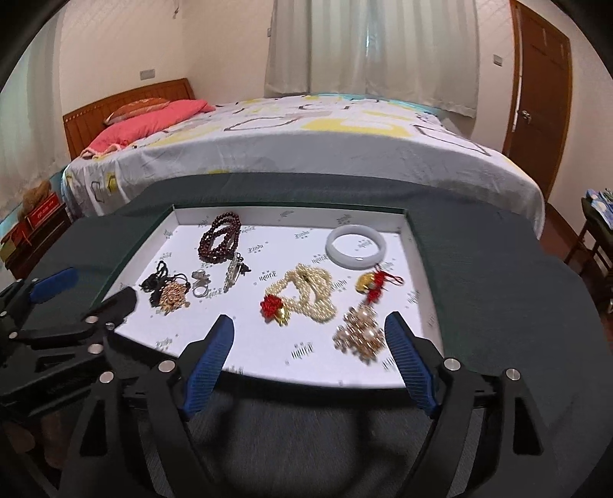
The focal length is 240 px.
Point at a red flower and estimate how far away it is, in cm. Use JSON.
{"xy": [271, 306], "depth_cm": 19.8}
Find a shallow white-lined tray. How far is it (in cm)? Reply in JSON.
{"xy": [268, 364], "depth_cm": 16.8}
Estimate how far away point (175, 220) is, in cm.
31.0
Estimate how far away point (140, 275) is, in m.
0.24
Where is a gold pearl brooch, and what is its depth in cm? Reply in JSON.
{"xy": [360, 333], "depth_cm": 17.0}
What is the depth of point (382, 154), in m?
0.43
